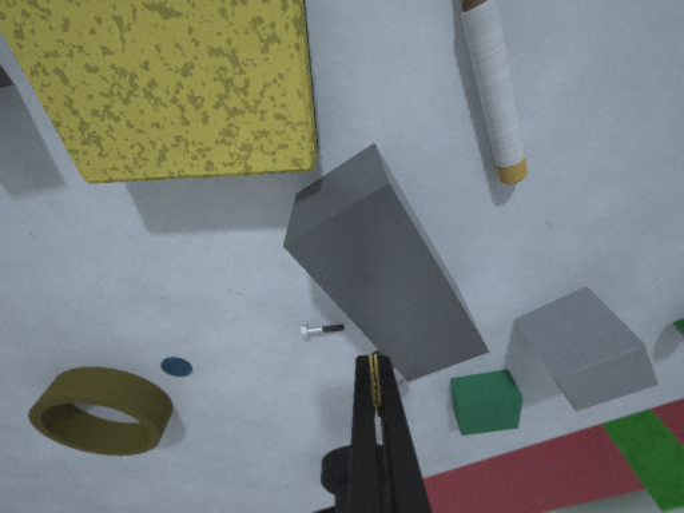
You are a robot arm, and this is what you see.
Query: Next, the distance between the coin near (177, 366) and the block near (382, 266).
Result: approximately 192 mm
Query: What is the direct line distance between the sponge near (170, 84) and the bolt near (319, 329)?
Result: approximately 152 mm
Query: Does the camera see the marker near (494, 87) from a shorter distance than the coin near (177, 366)?
Result: yes
Query: Figure out whether the bolt near (319, 329) or the block near (382, 266) is nearer the camera.
Result: the block
Query: what's the real distance the marker near (494, 87) to pixel (583, 414)
Result: approximately 314 mm
Query: I want to know how far pixel (209, 429) is from pixel (147, 107).
Result: approximately 286 mm
Query: How far does the sponge near (170, 84) lie from the point of view of this shot?
Result: approximately 103 mm
Query: How far back from the lens is pixel (147, 107)?
Result: approximately 107 mm
